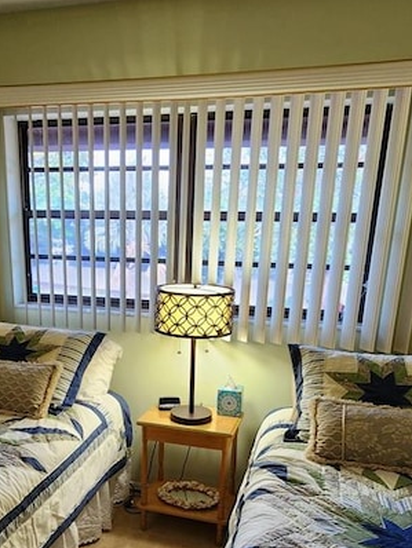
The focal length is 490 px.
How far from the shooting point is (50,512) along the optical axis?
5.43 feet

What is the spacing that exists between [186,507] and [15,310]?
149 centimetres

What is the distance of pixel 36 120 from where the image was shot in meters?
2.78

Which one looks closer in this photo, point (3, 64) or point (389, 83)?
point (389, 83)

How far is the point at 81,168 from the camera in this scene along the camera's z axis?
2698 millimetres

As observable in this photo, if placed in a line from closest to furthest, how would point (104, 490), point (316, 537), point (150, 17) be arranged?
1. point (316, 537)
2. point (104, 490)
3. point (150, 17)

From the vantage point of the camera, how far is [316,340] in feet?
7.97

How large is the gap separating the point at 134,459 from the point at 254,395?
797 millimetres

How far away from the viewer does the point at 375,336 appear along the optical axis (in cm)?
238

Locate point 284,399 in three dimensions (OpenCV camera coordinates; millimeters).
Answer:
(405, 672, 2497)

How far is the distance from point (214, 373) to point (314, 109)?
1309 mm

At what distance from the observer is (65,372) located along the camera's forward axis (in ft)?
7.49

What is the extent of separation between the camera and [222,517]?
2157 millimetres

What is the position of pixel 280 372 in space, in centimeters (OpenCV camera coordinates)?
(38, 53, 251)

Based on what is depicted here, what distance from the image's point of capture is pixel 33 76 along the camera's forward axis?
2.74 m

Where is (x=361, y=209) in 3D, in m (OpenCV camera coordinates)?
(0.69, -0.25, 2.38)

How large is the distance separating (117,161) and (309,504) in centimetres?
192

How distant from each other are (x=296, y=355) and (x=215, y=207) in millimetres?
831

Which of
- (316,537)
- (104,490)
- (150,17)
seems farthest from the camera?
(150,17)

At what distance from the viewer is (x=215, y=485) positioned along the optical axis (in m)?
2.53

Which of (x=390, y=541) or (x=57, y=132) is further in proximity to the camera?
(x=57, y=132)

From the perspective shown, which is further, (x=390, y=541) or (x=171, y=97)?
(x=171, y=97)

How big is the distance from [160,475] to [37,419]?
2.56 feet
